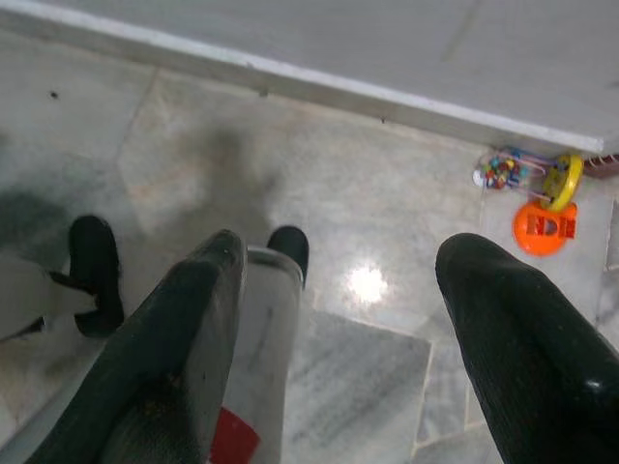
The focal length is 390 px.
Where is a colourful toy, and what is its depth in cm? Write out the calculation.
Location: (548, 179)
Edge pixels: (487, 155), (576, 186)
Size in the image = sqrt((576 - 487)**2 + (186 - 155)**2) = 94 px
Real size ~ 13.6 cm
Depth = focal length * real size / size in the image = 390 * 13.6 / 94 = 56.4 cm
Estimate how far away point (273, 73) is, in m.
0.564
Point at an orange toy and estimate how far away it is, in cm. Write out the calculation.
Location: (543, 231)
Edge pixels: (542, 256), (545, 209)
Size in the image = sqrt((545 - 542)**2 + (256 - 209)**2) = 47 px
Real size ~ 7.6 cm
Depth = focal length * real size / size in the image = 390 * 7.6 / 47 = 63.1 cm
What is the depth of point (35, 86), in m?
0.640
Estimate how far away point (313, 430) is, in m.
0.635
